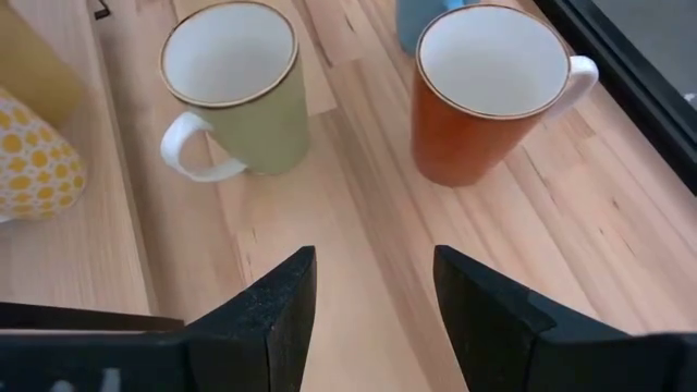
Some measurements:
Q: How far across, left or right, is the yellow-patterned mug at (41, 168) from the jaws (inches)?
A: left: 8.9
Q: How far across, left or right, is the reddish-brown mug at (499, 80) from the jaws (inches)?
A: right: 3.2
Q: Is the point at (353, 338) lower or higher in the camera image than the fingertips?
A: lower
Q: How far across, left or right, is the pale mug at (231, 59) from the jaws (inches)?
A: left: 3.9
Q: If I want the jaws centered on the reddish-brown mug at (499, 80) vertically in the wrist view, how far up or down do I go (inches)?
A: up: 1.9
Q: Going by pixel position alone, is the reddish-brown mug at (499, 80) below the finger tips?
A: no
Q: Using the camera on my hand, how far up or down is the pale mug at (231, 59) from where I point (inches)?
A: up: 2.4
